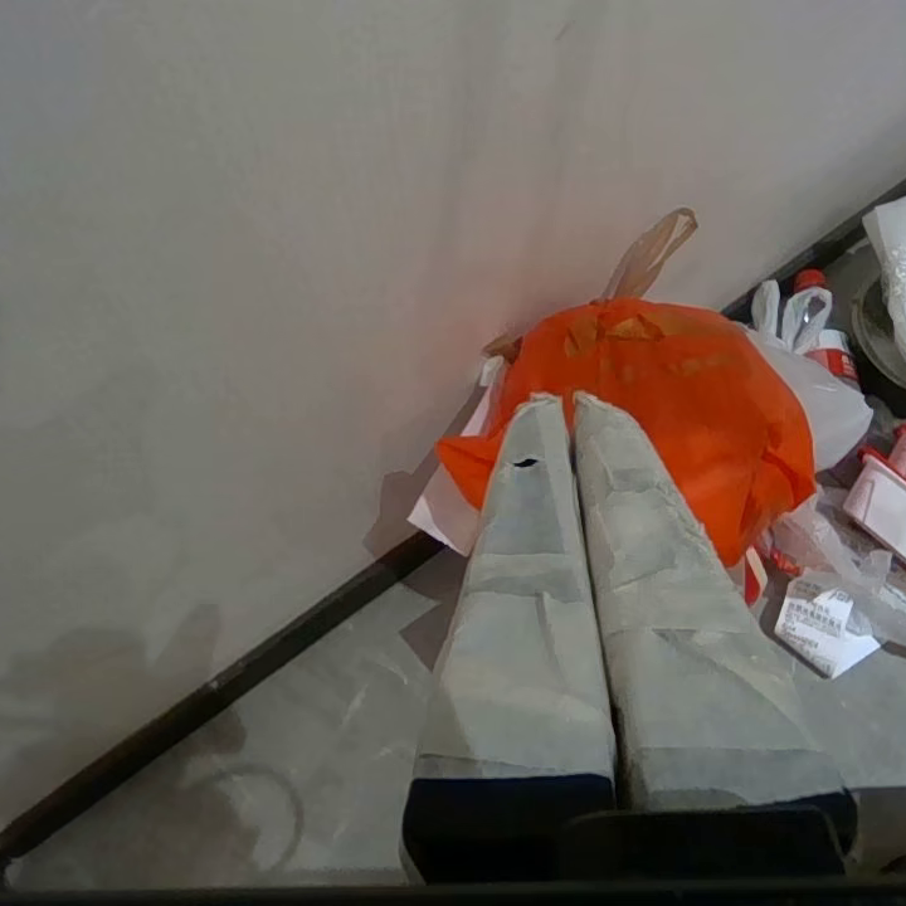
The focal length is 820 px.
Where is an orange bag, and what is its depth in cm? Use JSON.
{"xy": [659, 356], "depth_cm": 53.2}
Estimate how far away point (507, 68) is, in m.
0.407
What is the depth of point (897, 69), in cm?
71.1
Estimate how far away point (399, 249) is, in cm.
45.4
